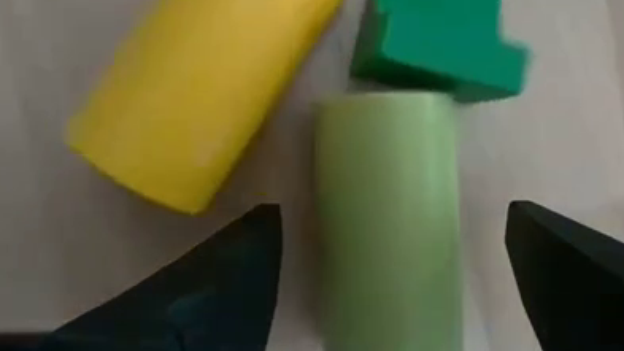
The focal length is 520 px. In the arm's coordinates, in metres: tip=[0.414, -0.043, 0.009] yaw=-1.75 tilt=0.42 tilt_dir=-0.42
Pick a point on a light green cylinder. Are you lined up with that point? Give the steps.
Light green cylinder: pixel (386, 180)
Spot straight below the gripper: (390, 231)
Gap right in the picture: about -0.004 m
Gap up in the picture: about 0.011 m
Picture right, in the arm's axes = (cos(yaw), sin(yaw)) = (cos(-1.75), sin(-1.75)) = (-0.178, -0.984)
Picture up, in the arm's axes = (-sin(yaw), cos(yaw)) = (0.984, -0.178)
Move = gap right * picture right + gap up * picture up = -0.004 * (-0.178, -0.984) + 0.011 * (0.984, -0.178) = (0.012, 0.002) m
Target = tip + move = (0.414, -0.043) + (0.012, 0.002) = (0.426, -0.041) m
Distance to move = sqrt(0.012^2 + 0.002^2) = 0.012 m
Lined up (within 0.02 m)? 0.012 < 0.02, so yes
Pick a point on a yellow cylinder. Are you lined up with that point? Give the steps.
Yellow cylinder: pixel (164, 126)
Spot straight below the gripper: (390, 231)
Gap right in the picture: about -0.043 m
Gap up in the picture: about 0.021 m
Picture right, in the arm's axes = (cos(yaw), sin(yaw)) = (cos(-1.75), sin(-1.75)) = (-0.178, -0.984)
Picture up, in the arm's axes = (-sin(yaw), cos(yaw)) = (0.984, -0.178)
Move = gap right * picture right + gap up * picture up = -0.043 * (-0.178, -0.984) + 0.021 * (0.984, -0.178) = (0.028, 0.039) m
Target = tip + move = (0.414, -0.043) + (0.028, 0.039) = (0.442, -0.004) m
Distance to move = sqrt(0.028^2 + 0.039^2) = 0.048 m
Lined up (within 0.02 m)? 0.048 >= 0.02, so no
